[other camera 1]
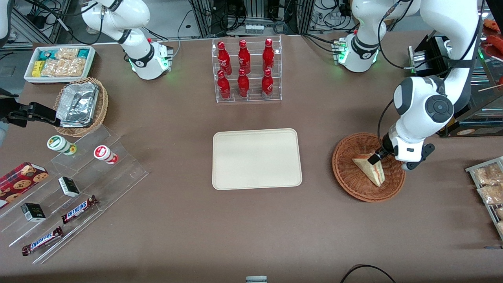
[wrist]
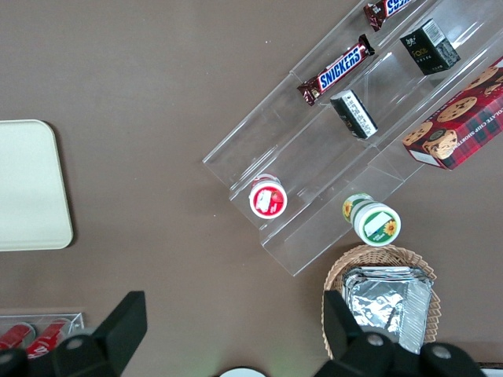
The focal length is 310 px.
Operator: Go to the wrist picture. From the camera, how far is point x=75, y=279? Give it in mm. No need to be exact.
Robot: 643 millimetres from the camera.
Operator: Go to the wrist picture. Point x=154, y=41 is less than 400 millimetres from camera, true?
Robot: no
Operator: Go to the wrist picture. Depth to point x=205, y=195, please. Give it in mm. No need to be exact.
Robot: About 599 millimetres.
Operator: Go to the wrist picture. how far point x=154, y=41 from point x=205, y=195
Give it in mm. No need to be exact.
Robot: It comes to 283 millimetres.
